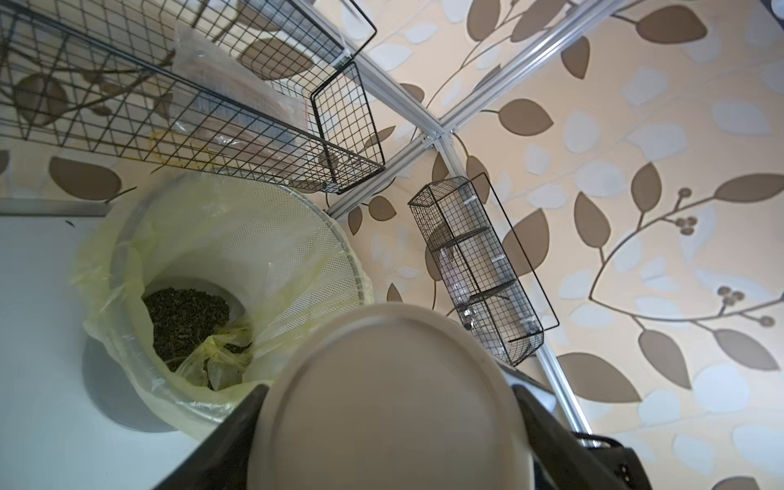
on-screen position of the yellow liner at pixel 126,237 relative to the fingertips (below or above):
above
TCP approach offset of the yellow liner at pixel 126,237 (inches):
5
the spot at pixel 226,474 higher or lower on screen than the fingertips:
lower
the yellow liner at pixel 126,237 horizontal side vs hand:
left
